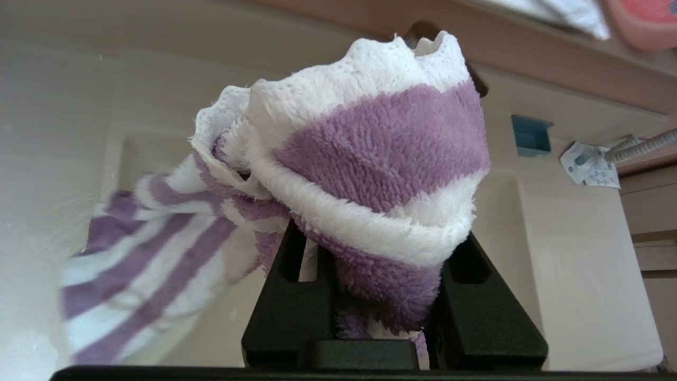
Kindly provide the distance between the spot at pixel (38, 148) and the spot at pixel (612, 282). (in cm)
97.0 centimeters
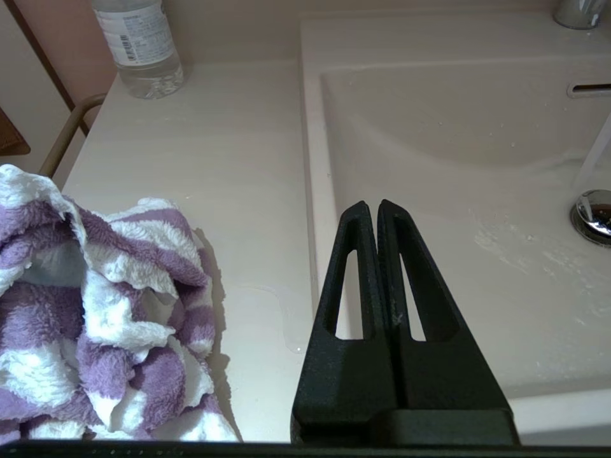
Kindly provide the distance between the desk at (221, 145) and the spot at pixel (179, 28). (in cm)
18.1 centimeters
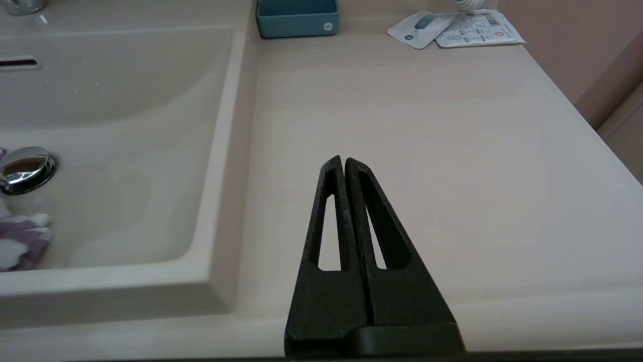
Kindly provide the distance between the counter at (451, 151) and the chrome drain plug at (23, 168). (in cm)
51.7 centimeters
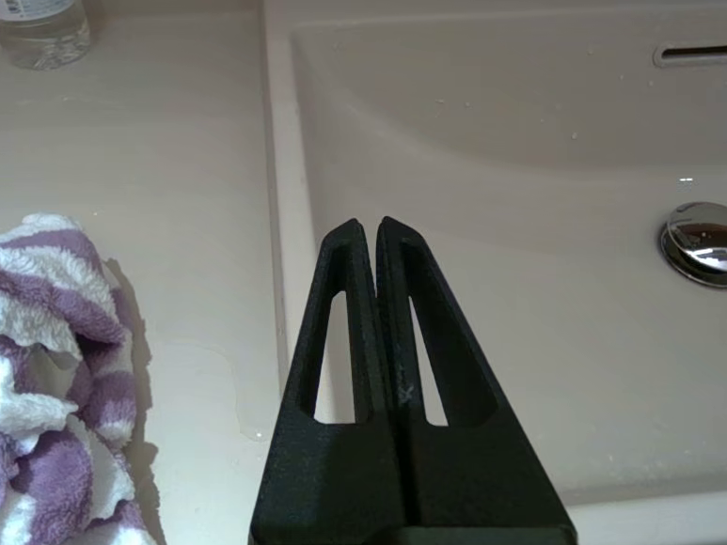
Kindly provide the distance between the sink basin at (560, 344) and the counter at (147, 167). (in cm)
29.0 centimeters
